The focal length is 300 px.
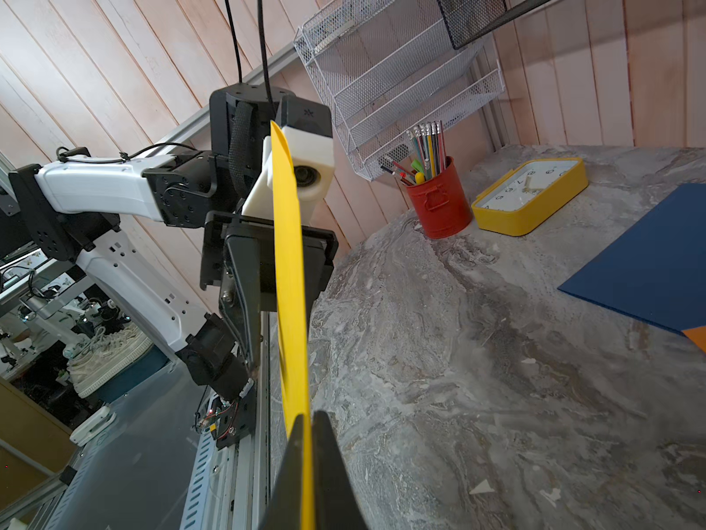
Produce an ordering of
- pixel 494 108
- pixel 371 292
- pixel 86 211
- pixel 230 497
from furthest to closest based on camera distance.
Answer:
pixel 494 108
pixel 371 292
pixel 230 497
pixel 86 211

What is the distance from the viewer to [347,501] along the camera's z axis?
0.06 metres

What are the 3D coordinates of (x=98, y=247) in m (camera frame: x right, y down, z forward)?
(-0.355, -0.023, 0.367)

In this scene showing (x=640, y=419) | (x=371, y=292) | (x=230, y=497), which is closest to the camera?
(x=640, y=419)

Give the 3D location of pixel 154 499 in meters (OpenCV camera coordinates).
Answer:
(-0.318, 0.349, 0.436)

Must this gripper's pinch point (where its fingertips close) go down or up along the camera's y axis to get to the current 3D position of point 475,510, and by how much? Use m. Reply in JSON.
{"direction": "down", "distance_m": 0.144}

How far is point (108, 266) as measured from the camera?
37.4cm

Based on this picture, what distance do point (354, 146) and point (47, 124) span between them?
0.67 metres

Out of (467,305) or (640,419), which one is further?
(467,305)

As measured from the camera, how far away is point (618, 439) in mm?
269

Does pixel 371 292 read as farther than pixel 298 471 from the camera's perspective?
Yes

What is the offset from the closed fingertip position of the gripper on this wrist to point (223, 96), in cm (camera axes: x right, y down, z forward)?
(-9.8, -18.2, 14.1)

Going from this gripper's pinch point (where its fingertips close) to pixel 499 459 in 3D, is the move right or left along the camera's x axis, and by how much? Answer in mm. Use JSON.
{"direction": "right", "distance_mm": 142}

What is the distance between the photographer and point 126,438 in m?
0.60

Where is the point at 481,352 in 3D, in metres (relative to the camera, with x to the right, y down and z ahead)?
(0.149, 0.097, 0.380)

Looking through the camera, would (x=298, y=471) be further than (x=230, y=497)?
No

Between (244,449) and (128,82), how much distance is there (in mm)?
710

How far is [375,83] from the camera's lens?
0.62 meters

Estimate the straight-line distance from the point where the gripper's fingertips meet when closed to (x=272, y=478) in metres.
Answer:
0.36

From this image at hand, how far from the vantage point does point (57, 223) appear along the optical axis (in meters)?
0.33

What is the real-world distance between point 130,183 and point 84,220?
0.466 feet

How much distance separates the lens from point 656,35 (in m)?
0.46

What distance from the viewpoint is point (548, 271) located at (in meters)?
0.43

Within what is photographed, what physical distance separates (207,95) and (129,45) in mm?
168

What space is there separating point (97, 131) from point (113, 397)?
0.66 meters

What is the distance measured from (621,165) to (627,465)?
1.440 feet

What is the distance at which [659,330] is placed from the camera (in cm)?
31.6
